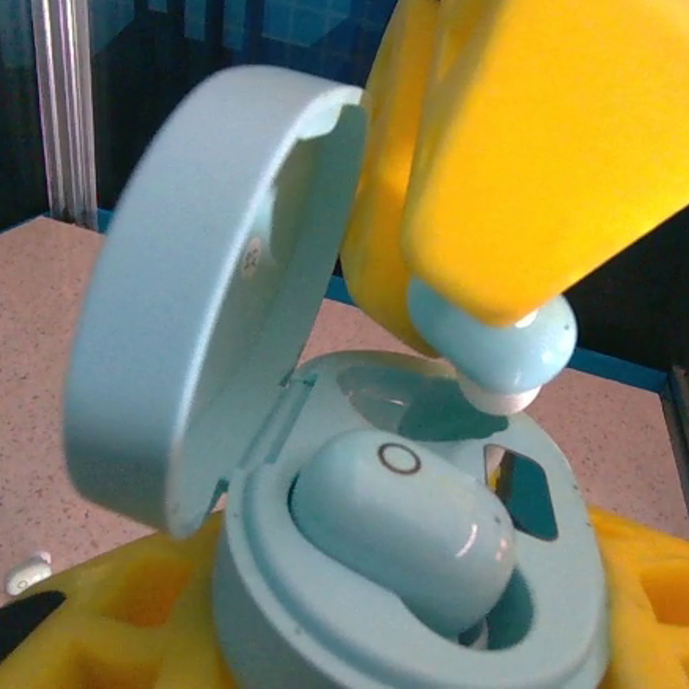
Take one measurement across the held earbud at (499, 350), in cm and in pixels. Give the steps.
True size ≈ 1.7 cm
Edge pixels: (428, 341), (569, 360)
Size in the image = √((569 - 428)² + (360 - 341)²) = 142 px
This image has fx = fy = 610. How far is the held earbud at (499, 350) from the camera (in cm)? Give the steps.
Distance = focal length · true size / size in the image = 610 · 1.7 / 142 = 7.3 cm
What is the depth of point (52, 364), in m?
0.479
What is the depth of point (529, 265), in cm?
6.1
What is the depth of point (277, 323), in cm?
8.6
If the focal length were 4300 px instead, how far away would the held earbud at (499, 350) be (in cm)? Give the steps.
Distance = focal length · true size / size in the image = 4300 · 1.7 / 142 = 51.5 cm
